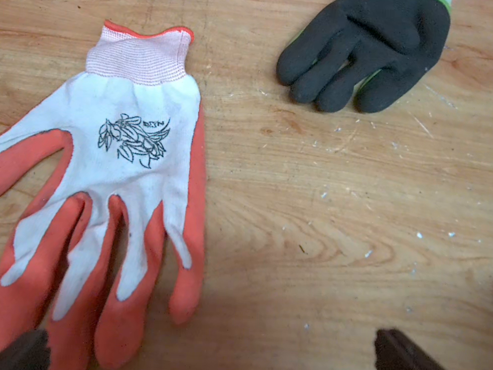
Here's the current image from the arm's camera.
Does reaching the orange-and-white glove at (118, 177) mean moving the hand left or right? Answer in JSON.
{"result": "left"}

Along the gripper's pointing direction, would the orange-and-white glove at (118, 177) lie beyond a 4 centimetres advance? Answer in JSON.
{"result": true}

